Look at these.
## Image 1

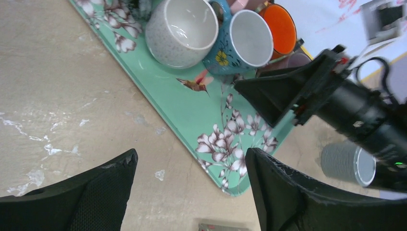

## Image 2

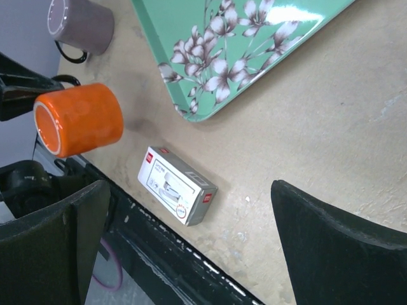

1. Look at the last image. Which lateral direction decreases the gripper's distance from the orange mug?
left
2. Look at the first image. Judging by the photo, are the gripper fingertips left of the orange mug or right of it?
left
